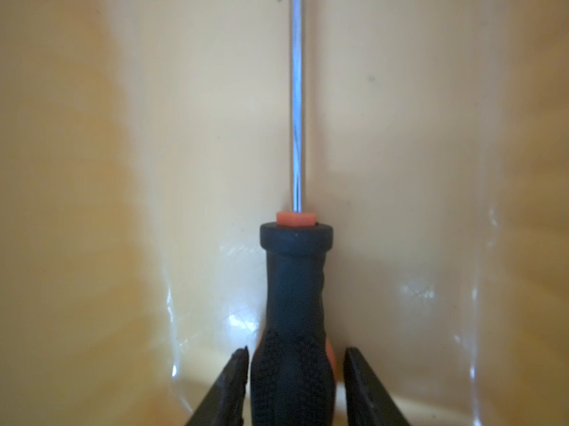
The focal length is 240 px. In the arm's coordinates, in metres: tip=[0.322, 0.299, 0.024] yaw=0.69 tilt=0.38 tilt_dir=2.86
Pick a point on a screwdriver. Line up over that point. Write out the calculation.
Screwdriver: pixel (292, 370)
Spot straight below the gripper: (294, 357)
Offset right in the image ≈ 0.003 m
Offset up in the image ≈ 0.007 m (as if seen from straight overhead; perspective puts the point's pixel below the landing spot)
Image right, in the arm's axes = (cos(yaw), sin(yaw)) = (cos(0.69), sin(0.69)) = (0.771, 0.637)
Image up, in the arm's axes = (-sin(yaw), cos(yaw)) = (-0.637, 0.771)
Move = offset right × image right + offset up × image up = 0.003 × (0.771, 0.637) + 0.007 × (-0.637, 0.771) = (-0.002, 0.007) m
Goal = tip + move = (0.322, 0.299) + (-0.002, 0.007) = (0.320, 0.306) m
Length of the move = √((-0.002)² + 0.007²) = 0.007 m
Lined up before the move (within 0.02 m)? 0.007 < 0.02, so yes
